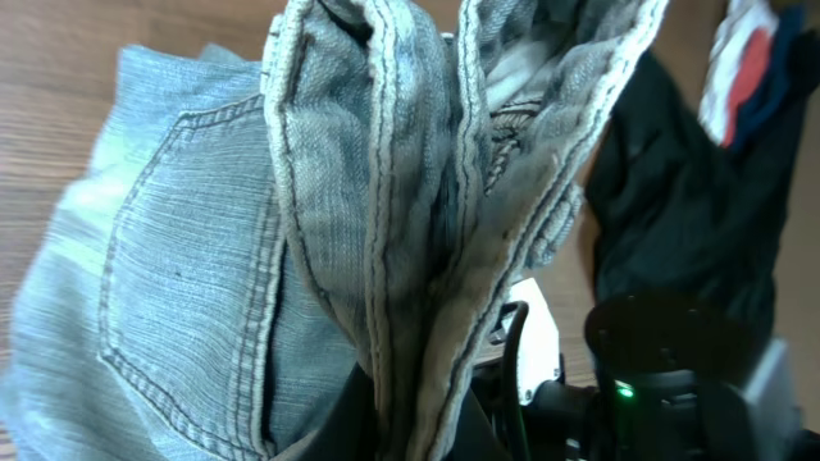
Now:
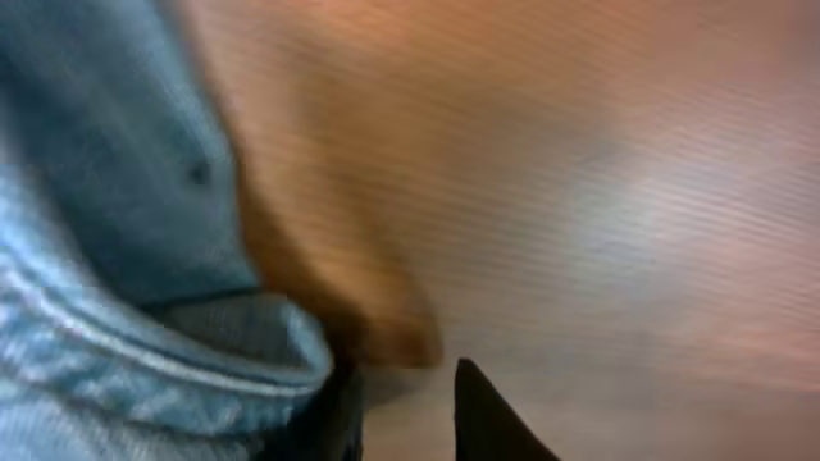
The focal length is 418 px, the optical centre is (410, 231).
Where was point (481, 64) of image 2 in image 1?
out of view
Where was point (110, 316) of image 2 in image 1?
out of view
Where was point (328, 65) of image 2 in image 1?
out of view
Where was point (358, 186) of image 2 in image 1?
out of view
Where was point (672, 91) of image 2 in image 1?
[83, 55]
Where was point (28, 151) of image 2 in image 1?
out of view
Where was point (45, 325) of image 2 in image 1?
out of view
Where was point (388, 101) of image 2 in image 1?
out of view
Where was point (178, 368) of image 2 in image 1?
out of view
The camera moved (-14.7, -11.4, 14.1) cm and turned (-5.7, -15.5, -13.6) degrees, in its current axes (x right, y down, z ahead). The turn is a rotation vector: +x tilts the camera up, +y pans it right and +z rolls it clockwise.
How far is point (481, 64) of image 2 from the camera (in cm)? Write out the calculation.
Match in image 1: out of view, so can't triangulate
Estimated depth ≈ 8.8 cm
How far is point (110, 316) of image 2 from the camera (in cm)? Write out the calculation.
Match in image 1: out of view, so can't triangulate
Estimated depth ≈ 7.3 cm
